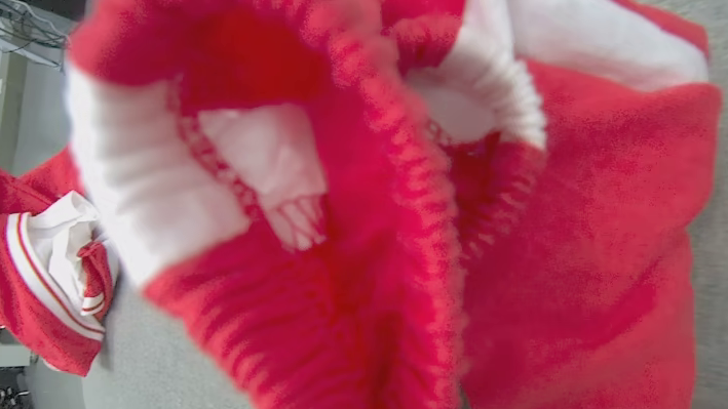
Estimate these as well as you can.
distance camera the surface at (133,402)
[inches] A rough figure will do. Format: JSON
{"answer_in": 15}

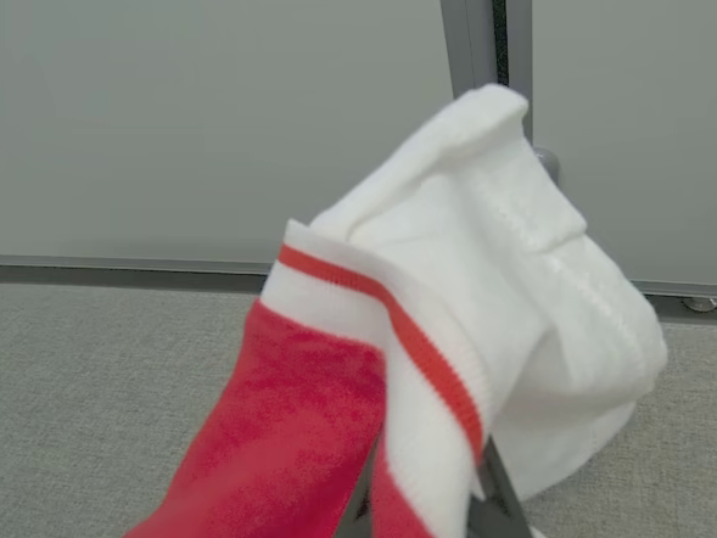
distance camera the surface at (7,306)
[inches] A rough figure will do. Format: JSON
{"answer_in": 13}

